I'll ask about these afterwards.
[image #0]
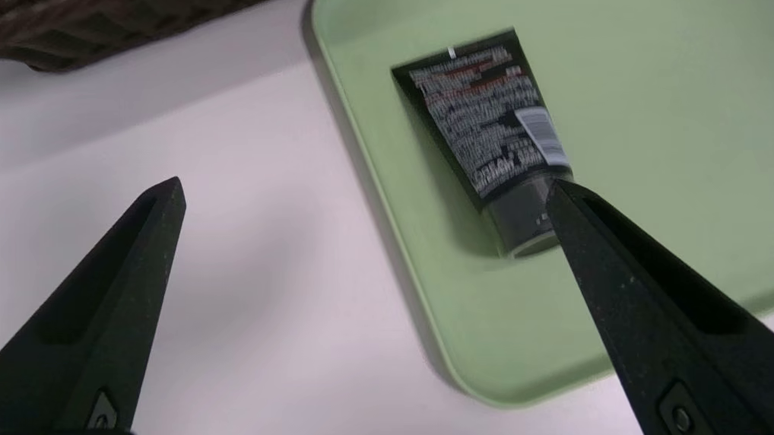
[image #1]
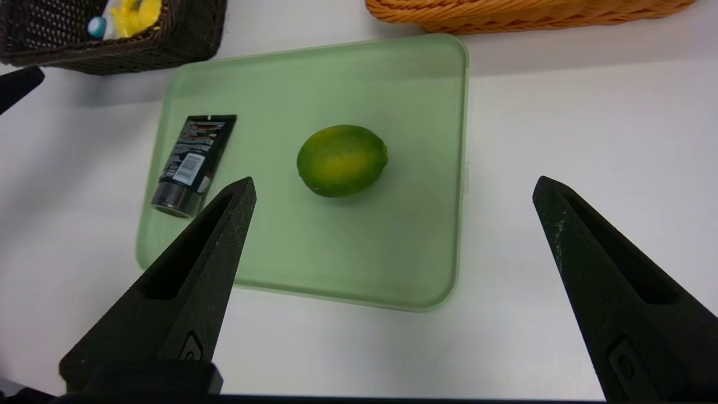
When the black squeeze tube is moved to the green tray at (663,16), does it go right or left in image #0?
right

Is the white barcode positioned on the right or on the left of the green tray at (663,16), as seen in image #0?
left

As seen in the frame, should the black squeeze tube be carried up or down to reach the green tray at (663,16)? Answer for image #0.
up

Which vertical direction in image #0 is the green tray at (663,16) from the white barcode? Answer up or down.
up

